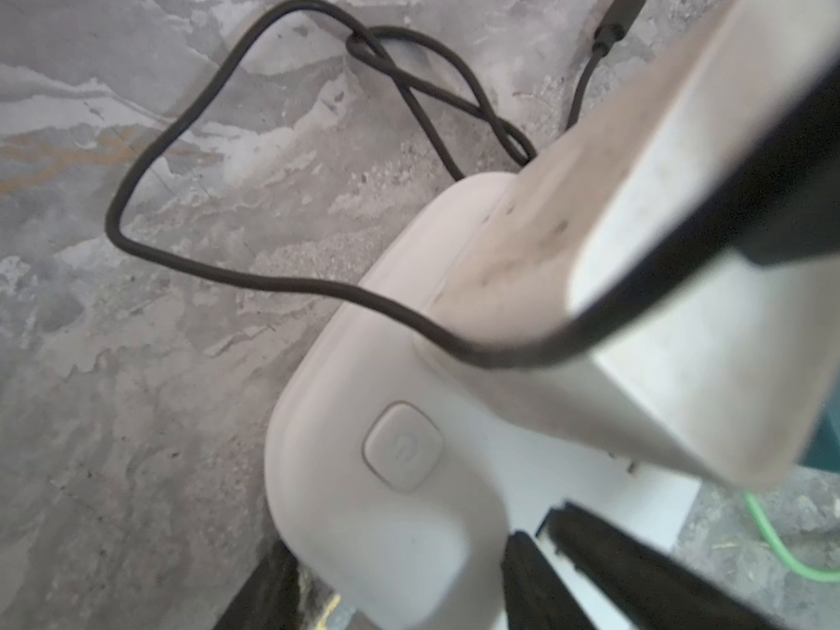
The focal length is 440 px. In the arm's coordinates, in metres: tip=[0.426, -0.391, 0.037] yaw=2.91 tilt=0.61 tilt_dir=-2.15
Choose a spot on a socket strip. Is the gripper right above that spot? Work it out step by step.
Socket strip: at (347, 537)
Going straight down, the gripper lands at: (396, 560)
Error right in the picture: about -0.011 m
Error up in the picture: about 0.007 m
Picture right, in the arm's axes = (cos(yaw), sin(yaw)) = (cos(2.91), sin(2.91)) = (-0.973, 0.230)
Picture up, in the arm's axes = (-sin(yaw), cos(yaw)) = (-0.230, -0.973)
Move = error right * picture right + error up * picture up = -0.011 * (-0.973, 0.230) + 0.007 * (-0.230, -0.973) = (0.009, -0.009) m
Goal = tip + move = (0.426, -0.391) + (0.009, -0.009) = (0.435, -0.400) m
Distance to move = sqrt(0.009^2 + (-0.009)^2) = 0.013 m
Lined up (within 0.02 m)? 0.013 < 0.02, so yes
